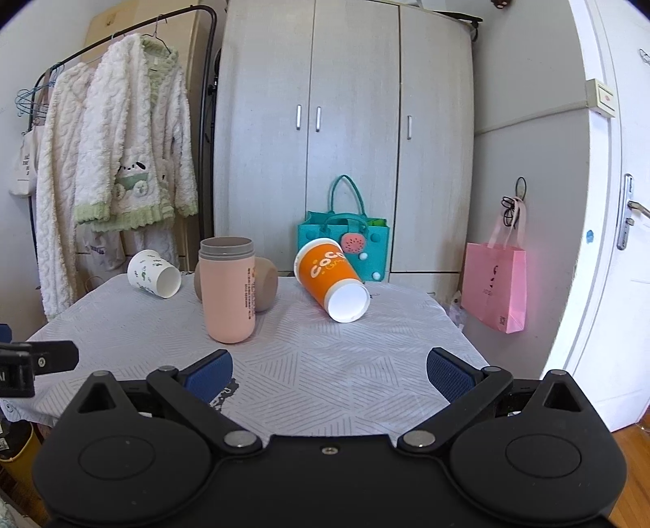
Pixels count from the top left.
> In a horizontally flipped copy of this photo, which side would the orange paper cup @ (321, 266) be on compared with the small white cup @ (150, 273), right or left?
left
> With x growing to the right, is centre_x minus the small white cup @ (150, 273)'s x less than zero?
no
